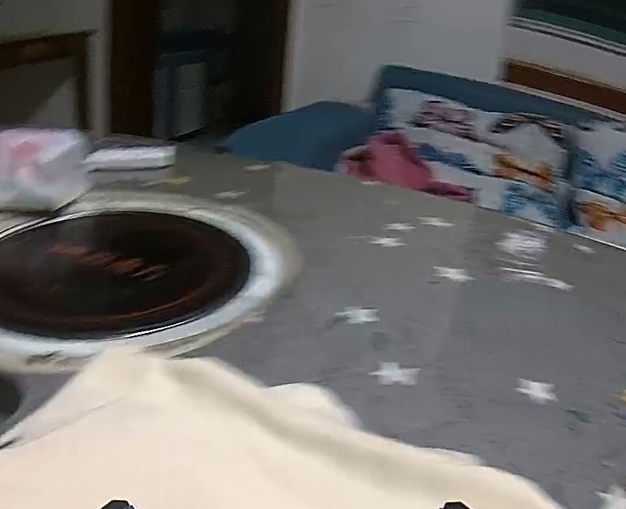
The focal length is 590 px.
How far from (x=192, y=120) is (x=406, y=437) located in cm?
359.4

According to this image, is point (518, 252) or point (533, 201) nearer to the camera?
point (518, 252)

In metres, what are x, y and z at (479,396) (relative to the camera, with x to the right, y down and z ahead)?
(0.096, 0.079, 0.320)

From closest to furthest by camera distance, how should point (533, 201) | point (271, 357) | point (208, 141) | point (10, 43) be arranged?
point (271, 357) < point (533, 201) < point (10, 43) < point (208, 141)

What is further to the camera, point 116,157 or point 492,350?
point 116,157

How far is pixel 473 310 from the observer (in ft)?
1.378

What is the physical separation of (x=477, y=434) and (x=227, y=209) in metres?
0.352

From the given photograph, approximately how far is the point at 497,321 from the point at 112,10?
98.65 inches

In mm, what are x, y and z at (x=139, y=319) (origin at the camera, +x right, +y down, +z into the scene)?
(-113, 41, 370)

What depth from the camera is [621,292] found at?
496mm

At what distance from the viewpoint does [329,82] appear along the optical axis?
7.204ft

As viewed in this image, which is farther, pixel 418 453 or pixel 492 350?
pixel 492 350

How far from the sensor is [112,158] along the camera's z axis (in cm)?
67.1

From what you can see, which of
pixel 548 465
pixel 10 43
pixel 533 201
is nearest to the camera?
pixel 548 465

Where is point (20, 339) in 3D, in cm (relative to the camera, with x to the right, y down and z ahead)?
(-18.4, 4.8, 33.6)

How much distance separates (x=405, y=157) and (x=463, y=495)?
1539mm

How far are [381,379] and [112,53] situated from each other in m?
2.520

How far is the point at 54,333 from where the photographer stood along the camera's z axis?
1.132 ft

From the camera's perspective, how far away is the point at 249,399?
0.857 feet

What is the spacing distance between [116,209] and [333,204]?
21.8cm

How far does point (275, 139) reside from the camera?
1.467 metres

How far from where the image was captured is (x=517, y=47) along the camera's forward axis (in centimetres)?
226.5

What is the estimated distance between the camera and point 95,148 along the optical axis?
762 millimetres
